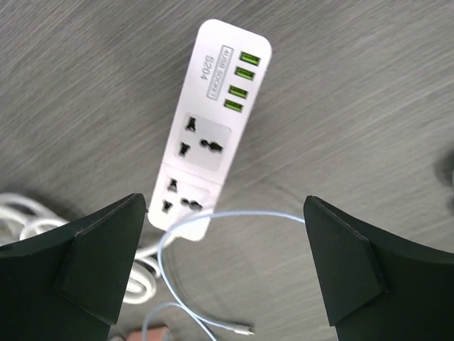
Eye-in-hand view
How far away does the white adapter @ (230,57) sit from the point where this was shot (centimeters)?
Roughly 17.6 centimeters from the viewpoint.
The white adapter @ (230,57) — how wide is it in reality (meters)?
Roughly 0.048 meters.
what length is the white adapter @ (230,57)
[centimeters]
It measures roughly 14.6 centimeters.
